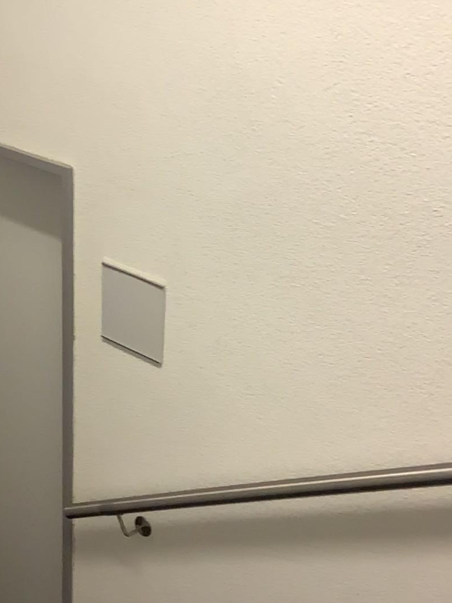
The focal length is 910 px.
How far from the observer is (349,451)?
2.00 m

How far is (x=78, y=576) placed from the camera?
2.80 metres

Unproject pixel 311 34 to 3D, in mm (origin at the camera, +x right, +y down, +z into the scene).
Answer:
(163, -512, 1743)

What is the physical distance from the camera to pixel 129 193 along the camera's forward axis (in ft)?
7.12

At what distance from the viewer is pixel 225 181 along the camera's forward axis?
1980mm

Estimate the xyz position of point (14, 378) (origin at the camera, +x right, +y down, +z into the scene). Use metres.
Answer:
(-0.69, 0.25, 2.95)

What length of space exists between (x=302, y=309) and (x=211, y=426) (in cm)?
44

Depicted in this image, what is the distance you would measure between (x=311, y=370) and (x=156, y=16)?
838 mm

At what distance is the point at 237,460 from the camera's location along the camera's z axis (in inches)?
87.0

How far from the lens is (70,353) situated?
269 cm

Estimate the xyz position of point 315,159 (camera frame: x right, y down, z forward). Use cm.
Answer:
(18, -28, 182)

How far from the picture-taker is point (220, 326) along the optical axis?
212 centimetres

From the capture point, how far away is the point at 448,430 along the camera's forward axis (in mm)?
1825

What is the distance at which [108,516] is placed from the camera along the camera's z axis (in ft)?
8.42
